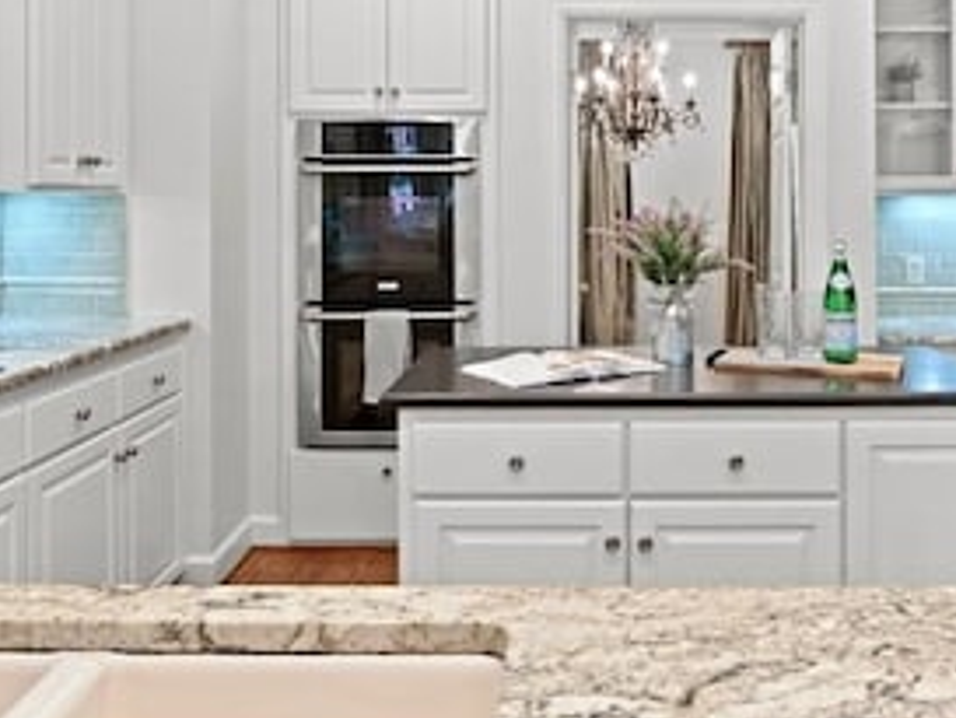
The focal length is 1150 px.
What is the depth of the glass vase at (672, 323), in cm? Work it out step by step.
Edge pixels: (671, 285), (673, 371)
True size: about 23.2 cm
Apparent size = sqrt((673 - 671)^2 + (371 - 285)^2) = 86 px
Distance from the camera = focal length * true size / apparent size = 1150 * 23.2 / 86 = 310.2 cm
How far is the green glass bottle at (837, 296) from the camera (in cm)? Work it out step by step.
Edge pixels: (840, 243), (841, 364)
True size: about 31.7 cm
Apparent size = sqrt((841 - 840)^2 + (364 - 243)^2) = 121 px
Distance from the camera = focal length * true size / apparent size = 1150 * 31.7 / 121 = 301.3 cm
